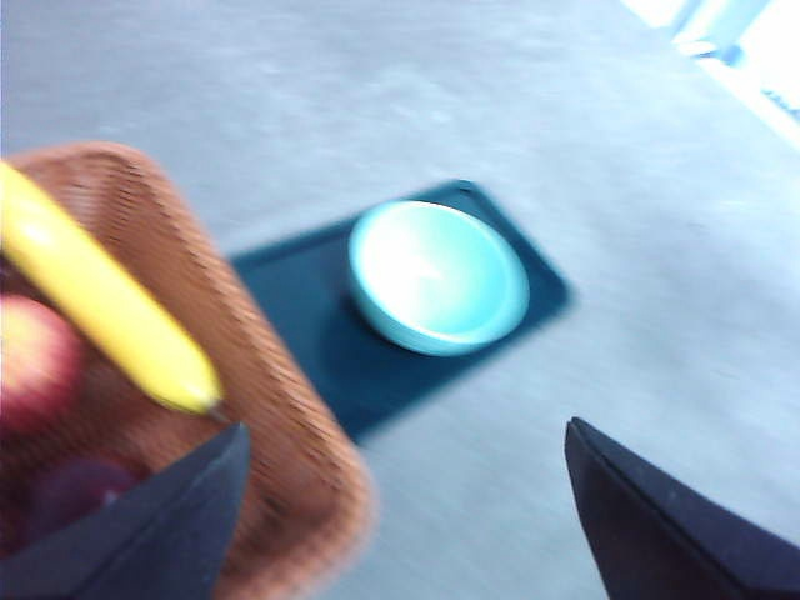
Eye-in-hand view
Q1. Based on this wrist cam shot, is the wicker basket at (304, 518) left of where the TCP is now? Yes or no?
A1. Yes.

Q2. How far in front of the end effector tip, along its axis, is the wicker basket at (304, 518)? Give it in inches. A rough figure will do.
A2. 5 inches.

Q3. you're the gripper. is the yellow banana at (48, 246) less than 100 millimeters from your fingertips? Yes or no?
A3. No.

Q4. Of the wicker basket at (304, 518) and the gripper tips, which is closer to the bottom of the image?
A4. The wicker basket at (304, 518).

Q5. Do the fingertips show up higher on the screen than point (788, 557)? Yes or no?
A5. Yes.

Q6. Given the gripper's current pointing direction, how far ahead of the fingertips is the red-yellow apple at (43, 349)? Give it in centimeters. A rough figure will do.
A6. 13 centimeters.

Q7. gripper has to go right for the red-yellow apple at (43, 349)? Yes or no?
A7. No.

